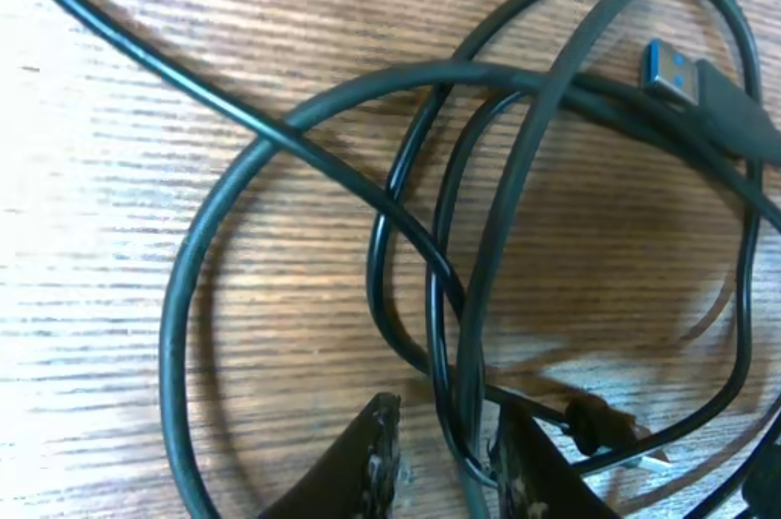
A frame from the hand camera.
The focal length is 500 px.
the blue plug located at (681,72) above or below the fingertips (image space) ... above
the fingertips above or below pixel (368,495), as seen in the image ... above
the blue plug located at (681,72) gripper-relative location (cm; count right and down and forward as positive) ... [5.0, -6.0, 4.2]
